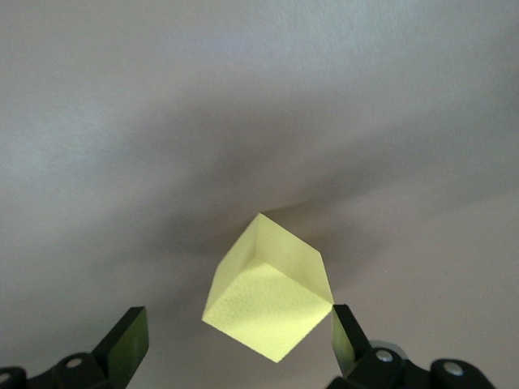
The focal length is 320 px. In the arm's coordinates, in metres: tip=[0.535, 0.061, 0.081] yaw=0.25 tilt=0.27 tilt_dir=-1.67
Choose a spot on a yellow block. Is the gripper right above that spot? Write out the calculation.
Yellow block: pixel (268, 301)
Spot straight below the gripper: (246, 281)
Offset right in the image ~ 0.013 m
Offset up in the image ~ -0.014 m
Image right, in the arm's axes = (cos(yaw), sin(yaw)) = (cos(0.25), sin(0.25)) = (0.969, 0.247)
Image up, in the arm's axes = (-sin(yaw), cos(yaw)) = (-0.247, 0.969)
Move = offset right * image right + offset up * image up = 0.013 * (0.969, 0.247) + (-0.014) * (-0.247, 0.969) = (0.016, -0.010) m
Target = tip + move = (0.535, 0.061) + (0.016, -0.010) = (0.551, 0.051) m
Distance to move = sqrt(0.016**2 + (-0.010)**2) = 0.019 m
Lined up (within 0.02 m)? 0.019 < 0.02, so yes
